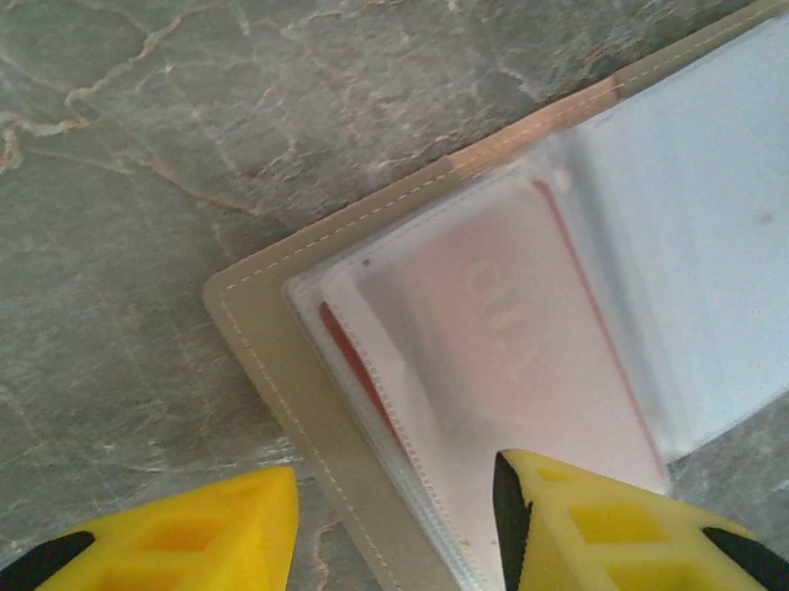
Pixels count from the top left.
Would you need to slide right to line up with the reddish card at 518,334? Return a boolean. True
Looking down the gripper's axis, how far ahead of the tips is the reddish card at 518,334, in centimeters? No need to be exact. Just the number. 3
